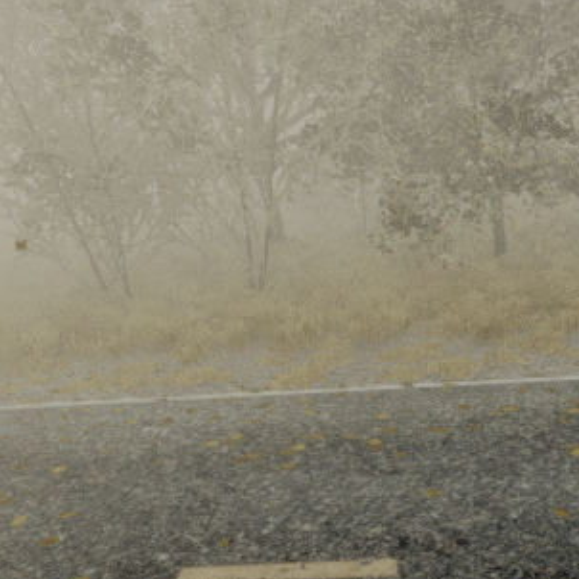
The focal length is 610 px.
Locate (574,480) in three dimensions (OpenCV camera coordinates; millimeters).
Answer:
(2348, 1579, 4604)

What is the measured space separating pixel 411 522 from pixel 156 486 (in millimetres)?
2376

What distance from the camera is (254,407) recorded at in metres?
7.26

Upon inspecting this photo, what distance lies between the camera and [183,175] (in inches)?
571

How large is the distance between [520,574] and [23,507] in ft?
13.7

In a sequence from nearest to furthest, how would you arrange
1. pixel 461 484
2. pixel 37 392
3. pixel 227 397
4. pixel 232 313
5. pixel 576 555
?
pixel 576 555 → pixel 461 484 → pixel 227 397 → pixel 37 392 → pixel 232 313

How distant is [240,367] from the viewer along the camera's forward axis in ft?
30.7

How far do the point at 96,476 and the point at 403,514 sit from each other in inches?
117

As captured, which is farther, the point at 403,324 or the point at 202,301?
the point at 202,301

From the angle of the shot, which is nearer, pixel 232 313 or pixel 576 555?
pixel 576 555

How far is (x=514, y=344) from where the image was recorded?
8.84m

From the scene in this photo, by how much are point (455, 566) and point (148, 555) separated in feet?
7.32

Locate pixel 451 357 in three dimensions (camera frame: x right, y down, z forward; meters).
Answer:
(2.39, 1.02, 8.66)

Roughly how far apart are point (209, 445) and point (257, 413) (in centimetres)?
93

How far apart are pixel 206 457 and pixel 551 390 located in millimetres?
3865

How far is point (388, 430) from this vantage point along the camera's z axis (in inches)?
237

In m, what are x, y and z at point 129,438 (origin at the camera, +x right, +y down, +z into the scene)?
(-1.65, 1.62, 6.77)

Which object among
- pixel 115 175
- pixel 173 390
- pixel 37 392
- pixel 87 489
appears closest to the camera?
pixel 87 489

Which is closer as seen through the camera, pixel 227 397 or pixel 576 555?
pixel 576 555

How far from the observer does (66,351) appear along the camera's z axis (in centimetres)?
1129

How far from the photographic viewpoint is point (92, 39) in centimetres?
1237

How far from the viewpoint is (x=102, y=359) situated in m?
10.6

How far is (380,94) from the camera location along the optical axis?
12.5m
